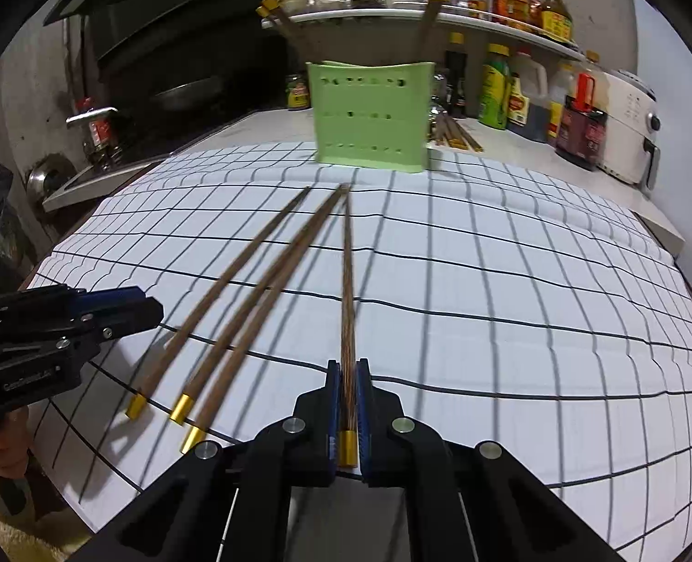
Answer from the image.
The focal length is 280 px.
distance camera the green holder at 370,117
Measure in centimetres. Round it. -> Somewhere near 28 centimeters.
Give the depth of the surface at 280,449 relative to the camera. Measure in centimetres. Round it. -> Approximately 6 centimeters.
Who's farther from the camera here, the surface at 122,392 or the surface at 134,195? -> The surface at 134,195, it's more distant.
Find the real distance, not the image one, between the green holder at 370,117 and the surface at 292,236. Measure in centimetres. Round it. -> Roughly 17 centimeters.
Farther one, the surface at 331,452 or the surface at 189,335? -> The surface at 189,335, by depth.
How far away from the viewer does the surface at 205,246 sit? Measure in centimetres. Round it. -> Maybe 22 centimeters.
